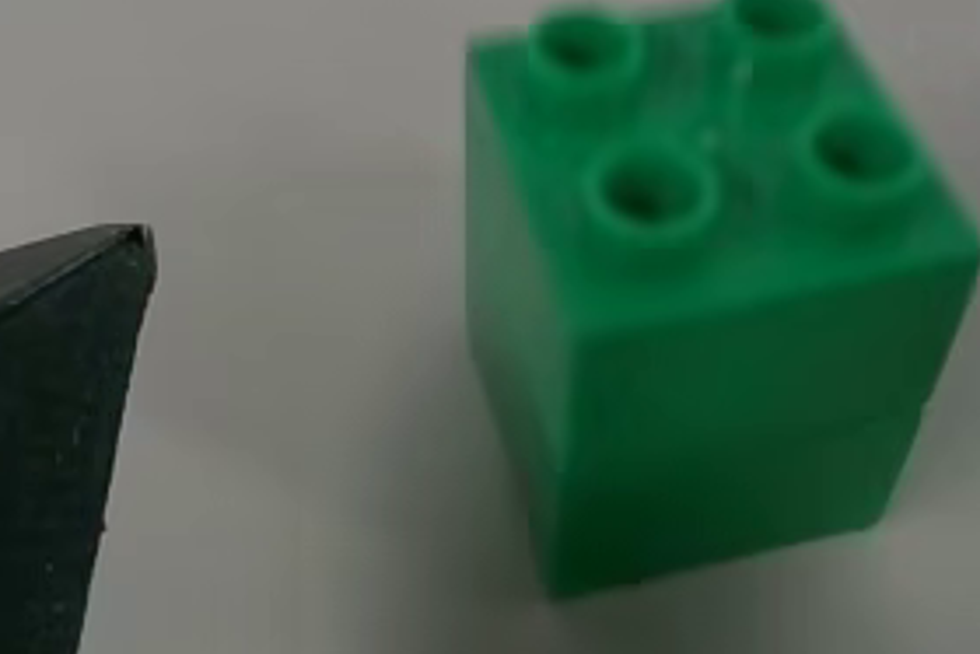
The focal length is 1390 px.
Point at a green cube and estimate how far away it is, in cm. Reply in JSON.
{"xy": [708, 267], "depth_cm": 11.0}
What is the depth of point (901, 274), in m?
0.11
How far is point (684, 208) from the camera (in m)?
0.11
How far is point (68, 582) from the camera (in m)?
0.08
